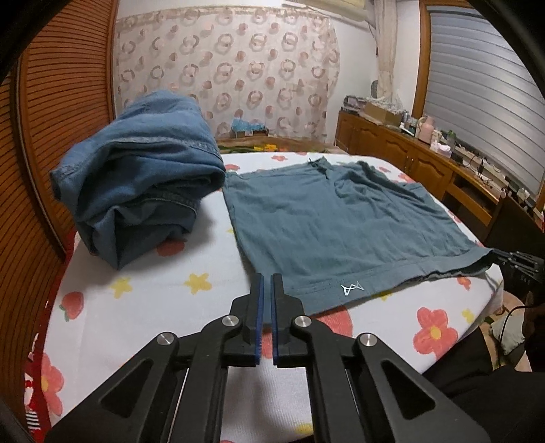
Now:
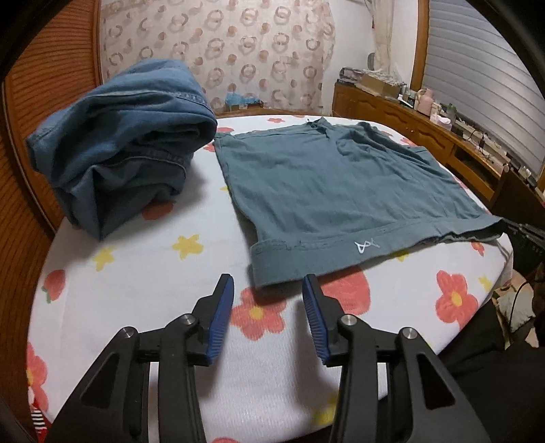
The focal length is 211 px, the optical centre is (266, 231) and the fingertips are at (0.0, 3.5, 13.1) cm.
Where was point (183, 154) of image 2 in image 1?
[194, 199]
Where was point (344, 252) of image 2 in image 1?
[331, 295]
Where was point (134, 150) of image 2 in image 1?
[151, 192]
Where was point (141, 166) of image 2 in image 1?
[156, 207]
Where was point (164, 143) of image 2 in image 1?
[178, 188]
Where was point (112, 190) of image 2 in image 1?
[129, 225]
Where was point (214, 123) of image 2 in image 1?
[223, 173]
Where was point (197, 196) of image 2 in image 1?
[206, 237]
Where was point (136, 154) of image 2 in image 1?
[152, 196]
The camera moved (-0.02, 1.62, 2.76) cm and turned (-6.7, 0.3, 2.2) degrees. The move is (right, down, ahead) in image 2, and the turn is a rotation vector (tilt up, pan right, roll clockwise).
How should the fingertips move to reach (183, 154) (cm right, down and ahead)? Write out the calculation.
Match in image 1: (194, 199)
Lens distortion: too large to triangulate
Depth by eye ≈ 17.3 cm
Right of the camera ≈ -7.6 cm
Down from the camera ≈ -7.0 cm
Offset = (right, down, depth) − fingertips = (-7.6, -7.0, 17.3) − (0.0, 3.5, 13.1) = (-7.6, -10.5, 4.2) cm
Between the fingers? no
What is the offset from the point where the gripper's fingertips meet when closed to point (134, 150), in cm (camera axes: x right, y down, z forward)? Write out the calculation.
Match in image 1: (151, 192)
Lens distortion: too large to triangulate
Depth by eye ≈ 13.8 cm
Right of the camera ≈ -10.7 cm
Down from the camera ≈ -6.5 cm
Offset = (right, down, depth) − fingertips = (-10.7, -6.5, 13.8) − (0.0, 3.5, 13.1) = (-10.7, -10.0, 0.7) cm
Between the fingers? no
